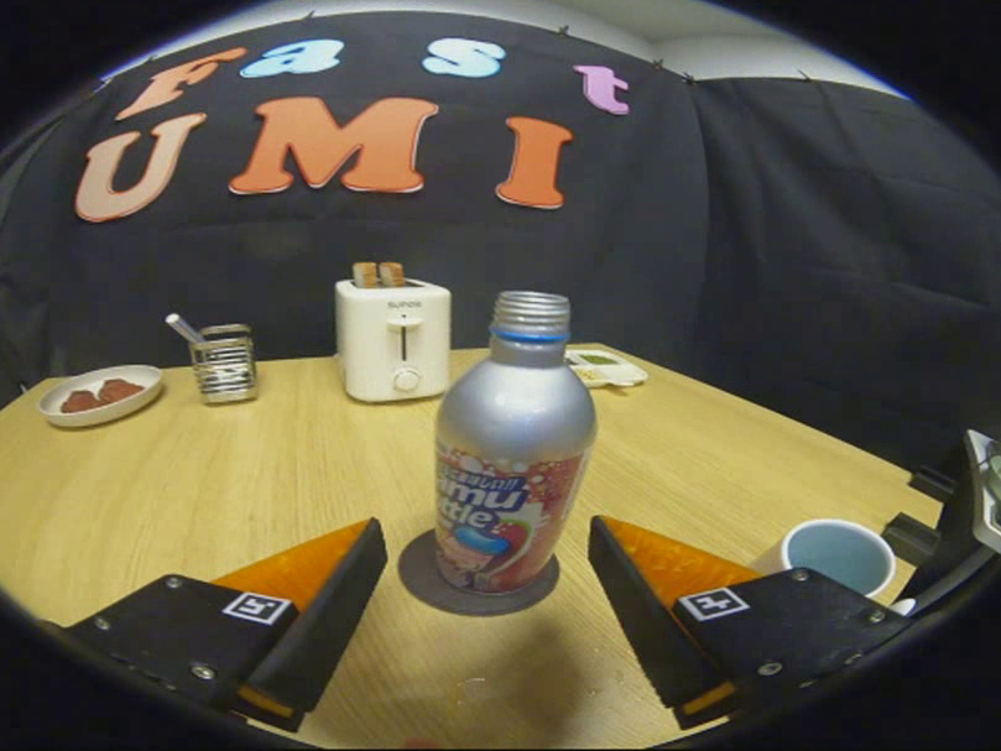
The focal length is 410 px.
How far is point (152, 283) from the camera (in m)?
0.484
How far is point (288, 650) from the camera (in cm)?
6.7
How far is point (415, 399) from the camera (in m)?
0.475
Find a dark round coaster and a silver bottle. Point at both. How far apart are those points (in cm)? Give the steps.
Dark round coaster: at (434, 592), depth ~ 19.7 cm
Silver bottle: at (517, 412), depth ~ 15.1 cm
Offset across the image ~ 12.5 cm
Depth offset = 19.7 - 15.1 = 4.6 cm
Distance = sqrt(offset across the image**2 + depth offset**2) = sqrt(12.5**2 + 4.6**2) = 13.3 cm
